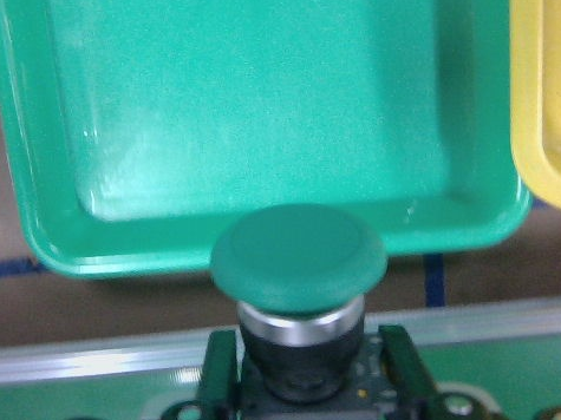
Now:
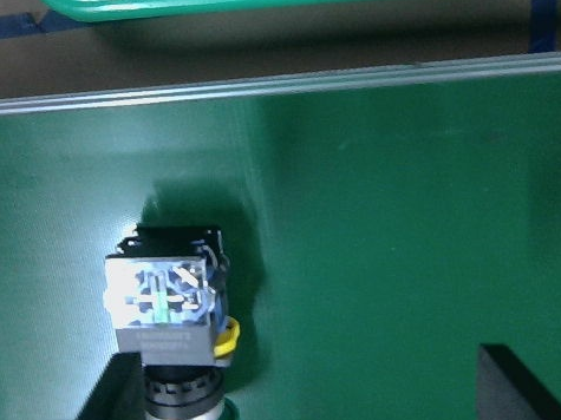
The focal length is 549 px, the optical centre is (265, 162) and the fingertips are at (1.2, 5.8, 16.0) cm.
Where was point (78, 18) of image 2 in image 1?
[76, 277]
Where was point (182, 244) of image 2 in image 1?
out of view
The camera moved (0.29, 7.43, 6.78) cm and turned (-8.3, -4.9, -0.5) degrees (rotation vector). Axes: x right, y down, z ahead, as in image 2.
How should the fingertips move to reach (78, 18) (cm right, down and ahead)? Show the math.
Match in image 1: (76, 277)
Lens distortion: small
Without the rotation = (76, 277) rotated by (8.3, 4.9, 0.5) degrees = (130, 193)
Parallax in y = 193 - 18 = 175 px
Pixels from centre = 193 - 162 = 31 px
Depth = (focal length · move down - pixels from centre · move ahead) / parallax = (549 · 7.43 - 31 · 6.78) / 175 = (4079.07 - 210.18) / 175 = 3868.89 / 175 = 22.1 cm
Right of the camera = (x - centre x) · depth / focal length = (78 - 265) · 22.1 / 549 = -7.5 cm
Down from the camera = (y - centre y) · depth / focal length = (18 - 162) · 22.1 / 549 = -5.8 cm
From the fingertips = (right, down, depth) - fingertips = (-7.5, -5.8, 22.1) - (1.2, 5.8, 16.0) = (-8.7, -11.6, 6.1) cm
Would closing now pinch that exact spot? no
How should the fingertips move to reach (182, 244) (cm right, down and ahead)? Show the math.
Match in image 1: out of view, so can't triangulate
Estimated depth ≈ 18.5 cm
Right of the camera = (x - centre x) · depth / focal length = (182 - 265) · 18.5 / 549 = -2.8 cm
Down from the camera = (y - centre y) · depth / focal length = (244 - 162) · 18.5 / 549 = 2.8 cm
From the fingertips = (right, down, depth) - fingertips = (-2.8, 2.8, 18.5) - (1.2, 5.8, 16.0) = (-4.0, -3.0, 2.5) cm
Would closing now pinch that exact spot? no
